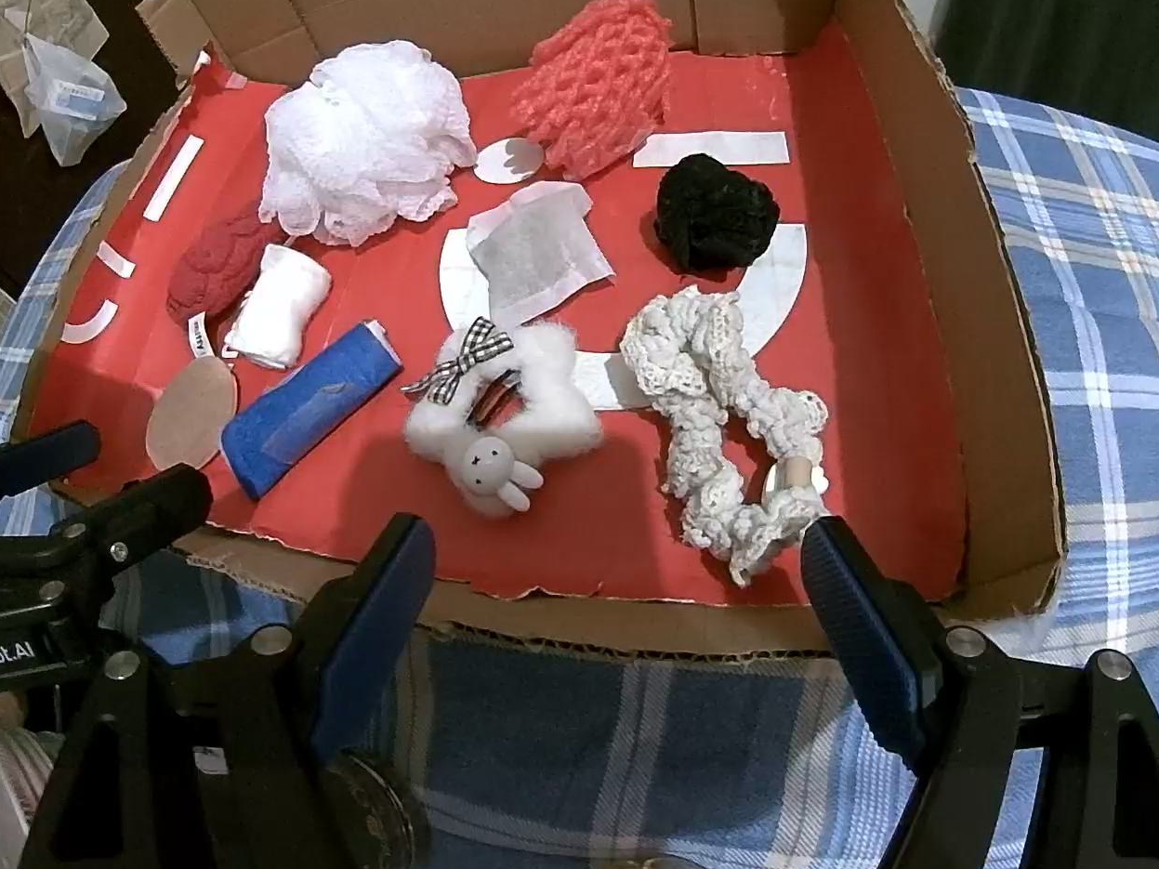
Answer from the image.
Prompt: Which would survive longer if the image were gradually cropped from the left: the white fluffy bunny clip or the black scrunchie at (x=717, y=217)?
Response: The black scrunchie.

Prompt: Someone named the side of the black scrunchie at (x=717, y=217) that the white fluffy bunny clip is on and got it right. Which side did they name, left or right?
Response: Left.

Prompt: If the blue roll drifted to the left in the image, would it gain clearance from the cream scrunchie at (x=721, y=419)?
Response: Yes.

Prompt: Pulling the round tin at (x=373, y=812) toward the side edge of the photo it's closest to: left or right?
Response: Left.

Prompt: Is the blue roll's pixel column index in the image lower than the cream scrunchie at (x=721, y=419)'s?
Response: Yes.

